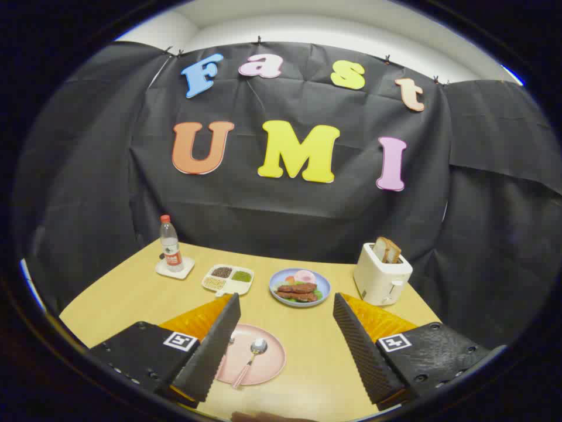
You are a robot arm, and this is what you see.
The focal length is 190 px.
### How far away from the viewer does the white coaster at (175, 269) sit? Reply in plain English.
Maybe 54.4 cm.

### Estimate how far from the lens the white toaster at (380, 275) is. Reply in plain English.
Estimated at 45.1 cm.

### What's the range from the camera to the blue plate at (324, 287)? Reply in plain English.
56.8 cm from the camera.

### Of the white divided tray at (228, 280) and the spot at pixel (242, 262), which sits deeper in the scene? Reply in plain English.
The farther one is the spot at pixel (242, 262).

### Which would the camera see as farther away: the spot at pixel (404, 268) or the spot at pixel (182, 257)? Reply in plain English.
It would be the spot at pixel (182, 257).

